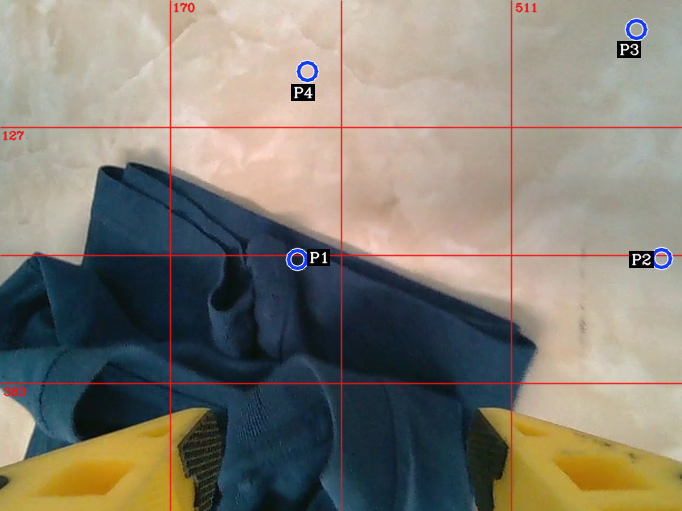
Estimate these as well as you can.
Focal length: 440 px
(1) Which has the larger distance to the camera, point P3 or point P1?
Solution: point P1
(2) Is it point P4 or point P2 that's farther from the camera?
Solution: point P4
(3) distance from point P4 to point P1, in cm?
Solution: 7.9
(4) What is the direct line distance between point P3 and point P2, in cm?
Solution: 7.2
